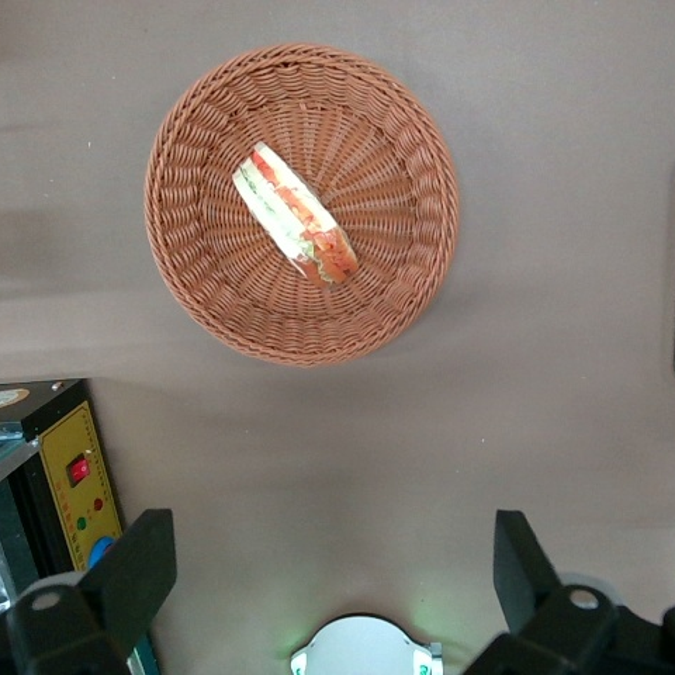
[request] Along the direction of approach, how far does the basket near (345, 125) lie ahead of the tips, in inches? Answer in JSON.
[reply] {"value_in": 15.8}
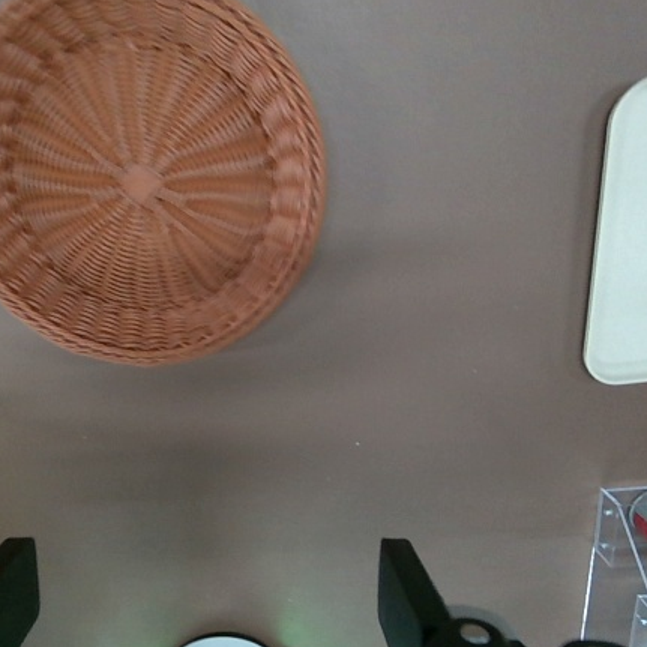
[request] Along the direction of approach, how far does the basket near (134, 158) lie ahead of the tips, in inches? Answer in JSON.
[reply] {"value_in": 13.7}
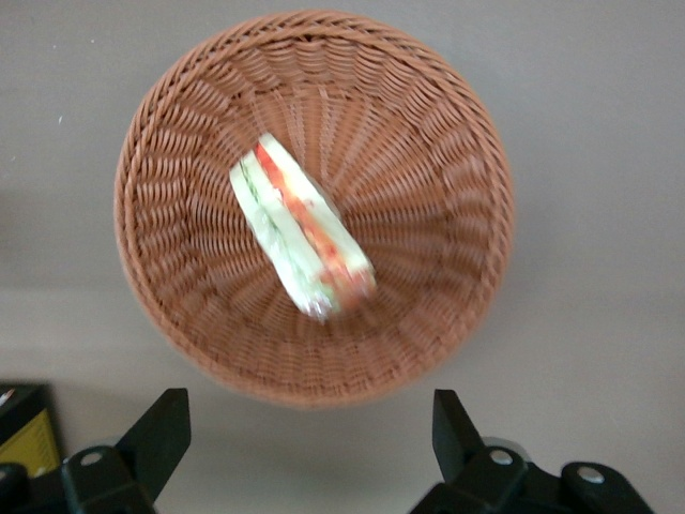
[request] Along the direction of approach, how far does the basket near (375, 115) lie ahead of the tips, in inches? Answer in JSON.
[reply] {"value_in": 7.3}
